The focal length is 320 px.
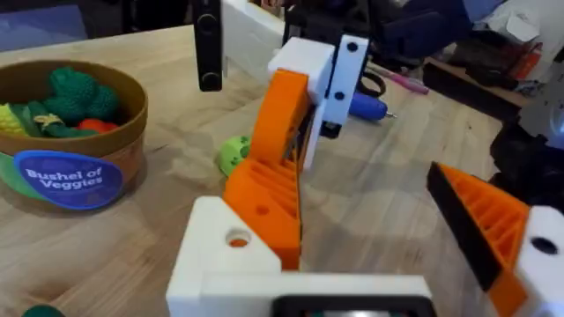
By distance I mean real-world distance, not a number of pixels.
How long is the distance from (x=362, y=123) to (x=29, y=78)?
508 mm

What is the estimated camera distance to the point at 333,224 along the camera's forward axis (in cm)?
38.8

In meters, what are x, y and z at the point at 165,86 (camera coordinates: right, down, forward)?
(-0.190, -0.125, 0.533)

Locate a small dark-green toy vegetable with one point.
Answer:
(40, 310)

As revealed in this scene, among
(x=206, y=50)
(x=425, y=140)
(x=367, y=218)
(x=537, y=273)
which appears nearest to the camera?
(x=537, y=273)

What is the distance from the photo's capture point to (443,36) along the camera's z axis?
0.323m

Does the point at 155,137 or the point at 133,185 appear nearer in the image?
the point at 133,185

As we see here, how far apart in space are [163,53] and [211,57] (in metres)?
0.359

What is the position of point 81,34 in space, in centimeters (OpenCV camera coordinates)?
(-89.8, -57.6, 145.4)

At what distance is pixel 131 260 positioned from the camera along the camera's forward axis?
0.286 metres

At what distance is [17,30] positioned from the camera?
1.243 metres

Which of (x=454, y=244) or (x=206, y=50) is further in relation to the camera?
(x=454, y=244)

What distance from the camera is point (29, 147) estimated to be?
23.9cm

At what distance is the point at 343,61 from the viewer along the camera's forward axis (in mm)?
219

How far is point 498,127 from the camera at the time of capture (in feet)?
2.647

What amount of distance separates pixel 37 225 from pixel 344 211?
0.324 meters

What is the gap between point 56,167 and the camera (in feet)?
0.839

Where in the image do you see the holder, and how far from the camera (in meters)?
(66, 163), 0.256 meters

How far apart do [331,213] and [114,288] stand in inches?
9.74
